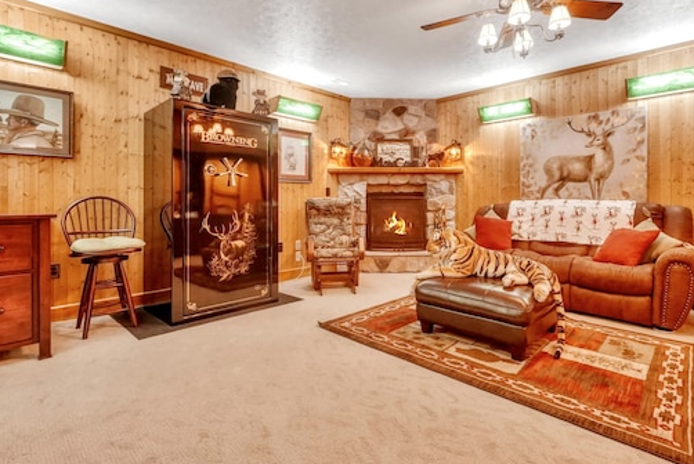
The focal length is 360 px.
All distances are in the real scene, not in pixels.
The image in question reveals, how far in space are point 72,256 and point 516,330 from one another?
3338 millimetres

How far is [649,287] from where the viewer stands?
9.91ft

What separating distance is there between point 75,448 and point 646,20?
5197mm

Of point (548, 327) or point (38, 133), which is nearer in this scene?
point (548, 327)

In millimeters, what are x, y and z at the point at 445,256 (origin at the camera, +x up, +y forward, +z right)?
(-189, 2971, 818)

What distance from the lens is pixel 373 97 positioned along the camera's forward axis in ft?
19.0

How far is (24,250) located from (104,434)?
4.96 ft

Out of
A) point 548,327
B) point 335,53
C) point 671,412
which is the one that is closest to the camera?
point 671,412

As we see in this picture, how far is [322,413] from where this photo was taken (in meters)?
1.94

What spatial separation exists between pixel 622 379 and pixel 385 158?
428 centimetres

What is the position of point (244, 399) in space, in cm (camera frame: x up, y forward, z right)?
(-91, 209, -56)

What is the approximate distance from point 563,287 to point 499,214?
1.47 metres

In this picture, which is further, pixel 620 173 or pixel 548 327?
pixel 620 173

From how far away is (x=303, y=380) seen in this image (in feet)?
7.53

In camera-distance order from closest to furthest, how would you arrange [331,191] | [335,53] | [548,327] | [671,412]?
[671,412]
[548,327]
[335,53]
[331,191]

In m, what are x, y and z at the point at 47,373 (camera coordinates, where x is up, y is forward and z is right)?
(-0.88, 2.44, -1.88)

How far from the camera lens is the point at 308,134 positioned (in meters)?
5.31

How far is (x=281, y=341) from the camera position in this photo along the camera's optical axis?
2.92m

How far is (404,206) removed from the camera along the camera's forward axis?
5.82 metres

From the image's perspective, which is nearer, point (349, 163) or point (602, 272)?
point (602, 272)

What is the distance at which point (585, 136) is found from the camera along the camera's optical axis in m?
4.38

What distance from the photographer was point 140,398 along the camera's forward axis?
2122mm

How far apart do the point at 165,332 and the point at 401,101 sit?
15.4 feet
